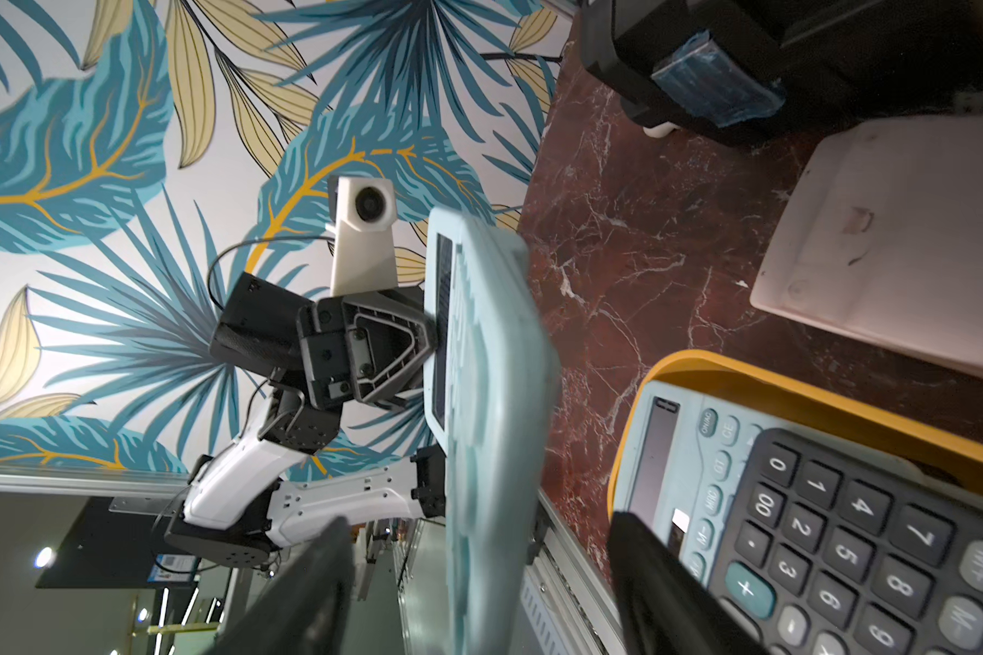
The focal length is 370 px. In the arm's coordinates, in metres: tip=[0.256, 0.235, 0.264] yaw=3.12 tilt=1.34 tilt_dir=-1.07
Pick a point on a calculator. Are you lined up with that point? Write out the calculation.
Calculator: at (846, 555)
Going straight down, the gripper lands at: (859, 548)
Gap right in the image ≈ -0.006 m
Gap up in the image ≈ -0.003 m
Image right, in the arm's axes = (cos(yaw), sin(yaw)) = (cos(3.12), sin(3.12)) = (-1.000, 0.022)
Image up, in the arm's axes = (-sin(yaw), cos(yaw)) = (-0.022, -1.000)
Move = gap right * image right + gap up * image up = -0.006 * (-1.000, 0.022) + (-0.003) * (-0.022, -1.000) = (0.006, 0.003) m
Target = tip + move = (0.256, 0.235) + (0.006, 0.003) = (0.262, 0.238) m
Length of the move = sqrt(0.006^2 + 0.003^2) = 0.007 m
Lined up (within 0.02 m)? 0.007 < 0.02, so yes
